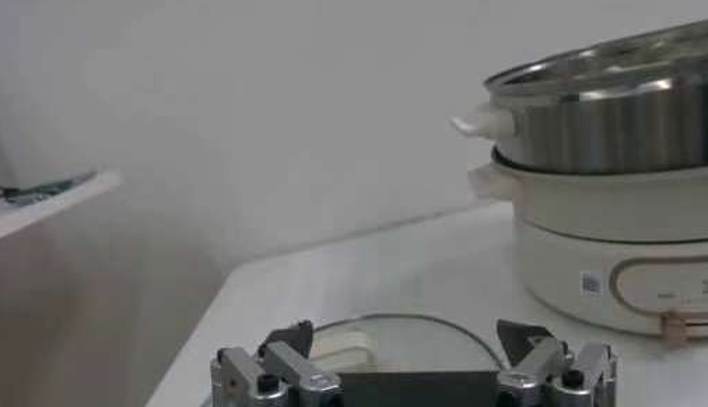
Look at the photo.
[request] Find the distance between the cover at pixel [392, 337] and the camera. Use inches.
[reply] 18.2 inches
[request] From point [300, 305], how far is the cover at pixel [392, 337] in inches?
[reply] 6.6 inches
[request] Point [389, 56] is how far from point [486, 228] in inches?
[reply] 11.7 inches
[request] Is the gap between the camera and point [486, 228] smaller than 55 inches?
[reply] Yes
[request] camera to point [389, 56] distance pls
Use inches.
[reply] 27.6 inches
[request] Give me the depth of point [290, 151]. Use inches.
[reply] 29.5 inches
[request] is point [73, 336] closer than 50 inches to the camera
[reply] Yes
[request] quick q: point [300, 305] under 10 inches from the cam?
[reply] No
